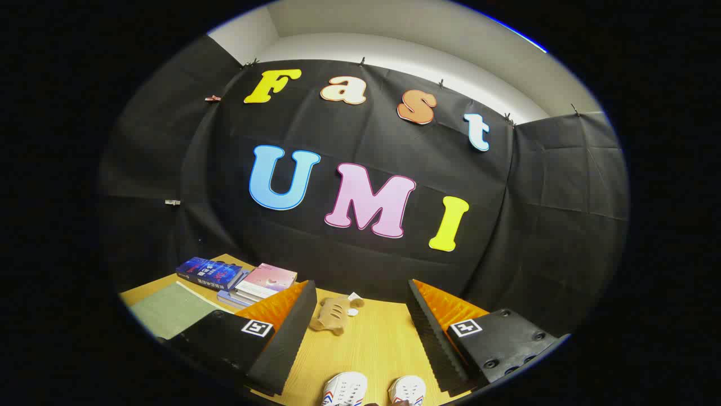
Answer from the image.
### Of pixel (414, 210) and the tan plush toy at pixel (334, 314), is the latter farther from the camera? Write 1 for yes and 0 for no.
0

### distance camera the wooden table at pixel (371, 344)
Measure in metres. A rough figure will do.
0.43 metres.

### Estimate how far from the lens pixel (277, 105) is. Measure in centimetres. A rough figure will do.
80 centimetres.

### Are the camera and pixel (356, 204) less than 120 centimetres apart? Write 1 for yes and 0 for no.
1

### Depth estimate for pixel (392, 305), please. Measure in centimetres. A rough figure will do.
71 centimetres.

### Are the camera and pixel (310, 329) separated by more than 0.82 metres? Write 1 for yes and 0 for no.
0

